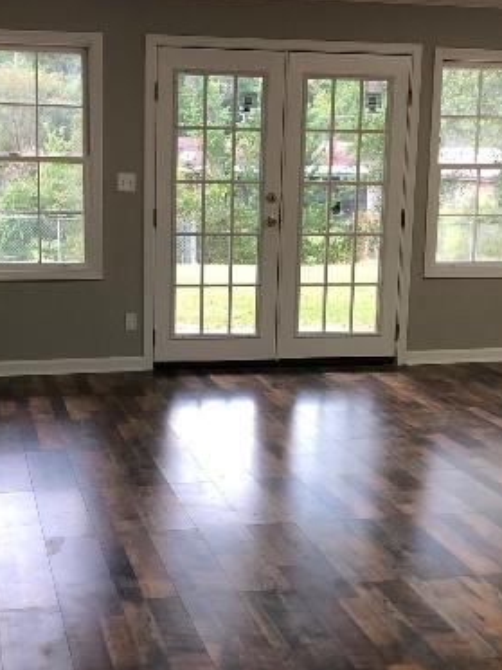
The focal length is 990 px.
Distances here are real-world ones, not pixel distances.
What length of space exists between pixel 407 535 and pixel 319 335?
3288mm

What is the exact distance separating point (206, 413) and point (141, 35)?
2529mm

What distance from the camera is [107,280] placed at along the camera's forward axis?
6566 mm

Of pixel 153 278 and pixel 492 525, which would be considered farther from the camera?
pixel 153 278

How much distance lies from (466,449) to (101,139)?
10.1 feet

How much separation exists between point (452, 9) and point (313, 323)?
233cm

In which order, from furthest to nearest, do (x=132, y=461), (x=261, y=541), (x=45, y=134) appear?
(x=45, y=134)
(x=132, y=461)
(x=261, y=541)

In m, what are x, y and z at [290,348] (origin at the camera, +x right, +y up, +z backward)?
(0.27, -0.10, -7.01)

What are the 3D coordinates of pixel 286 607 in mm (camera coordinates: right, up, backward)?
(114, -877, -3192)

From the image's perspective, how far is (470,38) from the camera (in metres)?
6.99

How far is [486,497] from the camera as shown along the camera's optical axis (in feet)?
14.2

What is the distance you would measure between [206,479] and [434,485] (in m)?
1.01

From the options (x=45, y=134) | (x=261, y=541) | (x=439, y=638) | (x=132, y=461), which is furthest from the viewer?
(x=45, y=134)

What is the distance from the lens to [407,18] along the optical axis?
6854mm

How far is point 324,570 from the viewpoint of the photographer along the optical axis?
351cm

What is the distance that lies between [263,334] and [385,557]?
3.42m

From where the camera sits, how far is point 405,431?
539 cm

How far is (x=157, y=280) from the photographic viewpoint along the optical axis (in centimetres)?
666

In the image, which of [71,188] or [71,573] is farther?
[71,188]

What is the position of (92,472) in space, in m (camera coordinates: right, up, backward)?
(-0.72, -0.63, -4.47)

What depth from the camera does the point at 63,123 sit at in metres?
6.40

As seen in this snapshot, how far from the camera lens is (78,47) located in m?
6.32

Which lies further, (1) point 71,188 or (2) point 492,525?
(1) point 71,188
